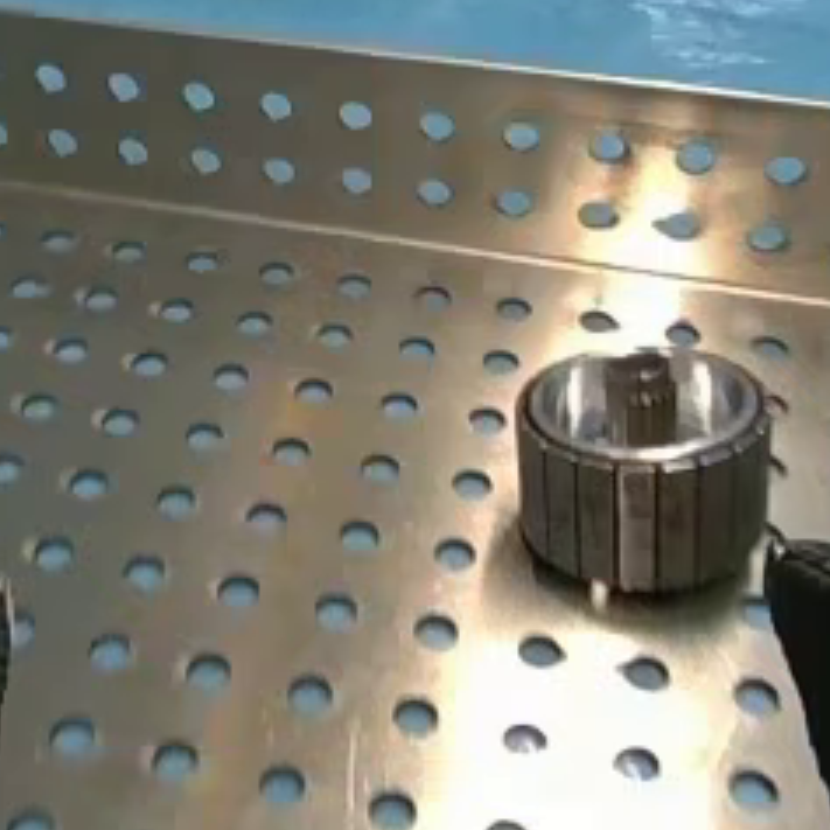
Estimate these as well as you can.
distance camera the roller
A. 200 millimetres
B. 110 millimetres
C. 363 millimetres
A
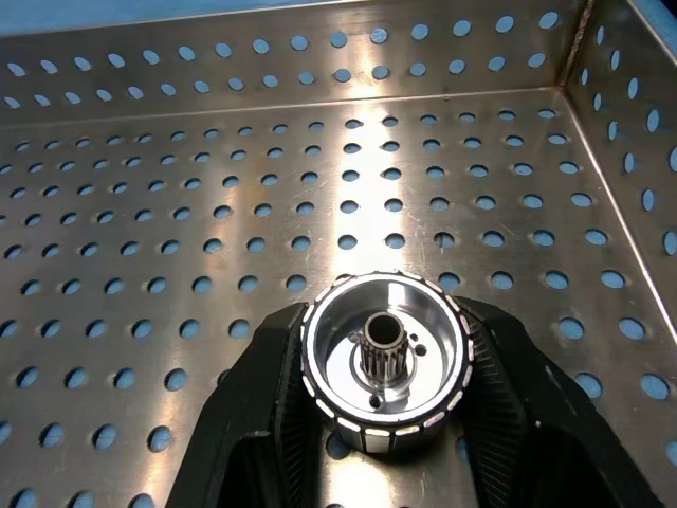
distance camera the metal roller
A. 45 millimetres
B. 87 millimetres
B
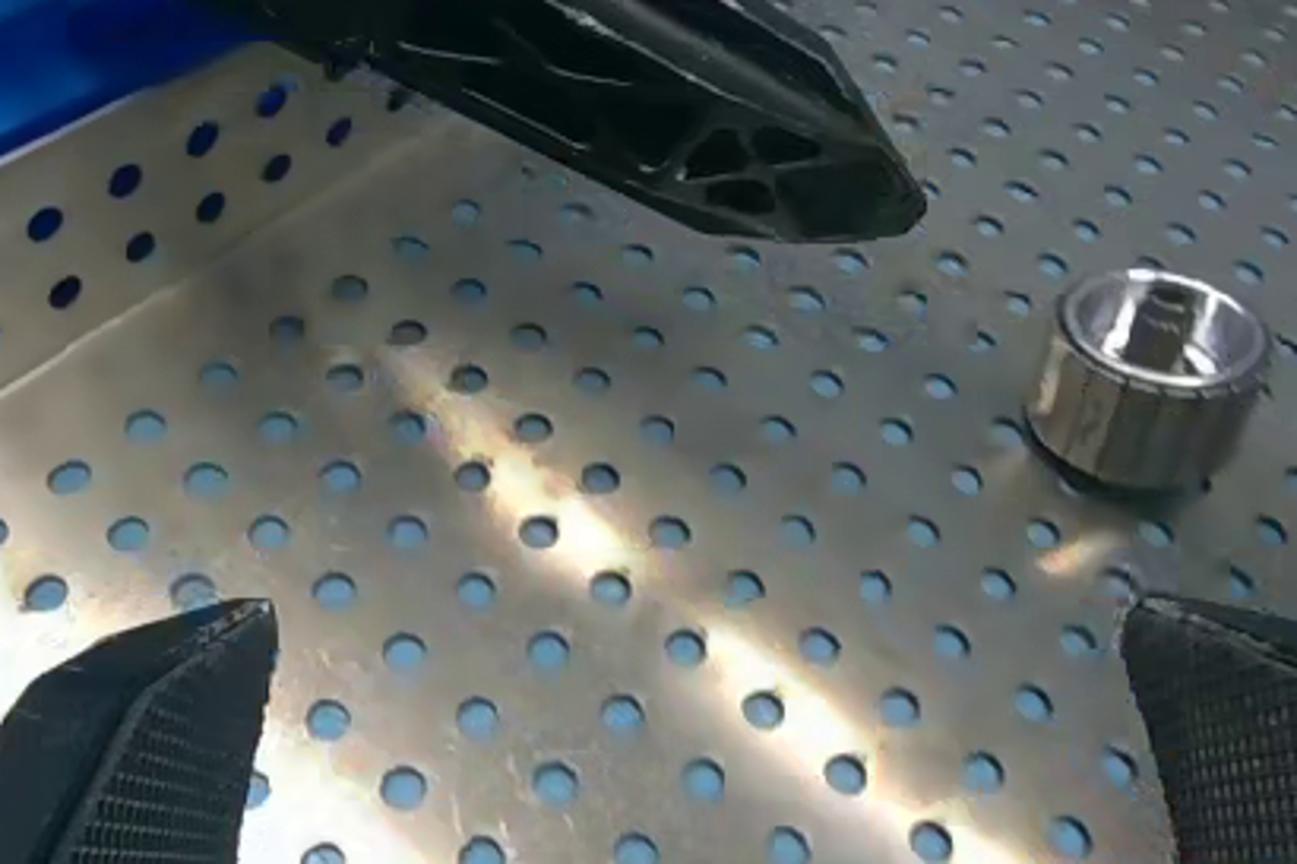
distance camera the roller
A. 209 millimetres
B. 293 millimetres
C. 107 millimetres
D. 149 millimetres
A
